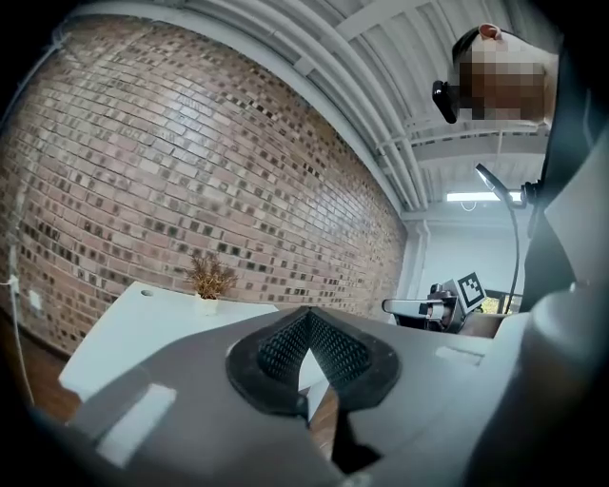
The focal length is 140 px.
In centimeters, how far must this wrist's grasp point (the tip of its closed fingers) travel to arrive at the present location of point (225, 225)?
74.6

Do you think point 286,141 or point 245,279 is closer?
point 245,279

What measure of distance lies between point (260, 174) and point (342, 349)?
909mm

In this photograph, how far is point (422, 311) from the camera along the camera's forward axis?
0.602 ft

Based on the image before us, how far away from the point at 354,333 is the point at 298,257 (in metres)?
0.965

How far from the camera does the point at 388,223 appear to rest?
2106mm

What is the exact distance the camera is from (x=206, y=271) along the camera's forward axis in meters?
0.485

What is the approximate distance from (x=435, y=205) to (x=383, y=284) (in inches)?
74.30

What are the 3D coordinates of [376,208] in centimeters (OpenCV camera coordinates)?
(93.0, -42.0, 177.8)

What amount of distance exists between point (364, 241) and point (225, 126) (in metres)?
1.655

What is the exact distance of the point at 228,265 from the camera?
726 millimetres

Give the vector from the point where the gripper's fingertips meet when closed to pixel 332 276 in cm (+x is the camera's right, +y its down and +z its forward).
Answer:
(23.3, 27.9, 117.5)

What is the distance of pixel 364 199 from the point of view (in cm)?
156.9

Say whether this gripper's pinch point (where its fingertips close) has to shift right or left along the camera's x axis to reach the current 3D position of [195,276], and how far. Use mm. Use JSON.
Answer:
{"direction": "left", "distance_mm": 437}

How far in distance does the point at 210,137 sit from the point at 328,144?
3.139 feet

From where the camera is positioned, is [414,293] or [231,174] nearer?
[231,174]

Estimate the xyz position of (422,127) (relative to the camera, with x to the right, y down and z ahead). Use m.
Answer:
(1.204, -1.174, 1.015)

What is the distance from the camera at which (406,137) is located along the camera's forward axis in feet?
3.620

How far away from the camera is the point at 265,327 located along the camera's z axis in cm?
7.1

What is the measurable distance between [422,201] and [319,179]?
2.088 m

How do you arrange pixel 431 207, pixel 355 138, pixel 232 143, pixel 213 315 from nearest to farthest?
pixel 213 315, pixel 232 143, pixel 355 138, pixel 431 207

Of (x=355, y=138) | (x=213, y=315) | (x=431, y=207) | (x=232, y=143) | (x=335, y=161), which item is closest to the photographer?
(x=213, y=315)

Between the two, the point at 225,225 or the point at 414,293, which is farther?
the point at 414,293

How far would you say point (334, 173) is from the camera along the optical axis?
1.207m

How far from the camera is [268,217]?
856mm

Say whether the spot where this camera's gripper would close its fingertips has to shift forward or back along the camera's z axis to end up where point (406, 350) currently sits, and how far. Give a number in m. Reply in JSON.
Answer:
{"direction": "back", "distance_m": 0.063}

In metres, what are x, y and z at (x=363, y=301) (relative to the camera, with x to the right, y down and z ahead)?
(0.769, 0.814, 1.761)
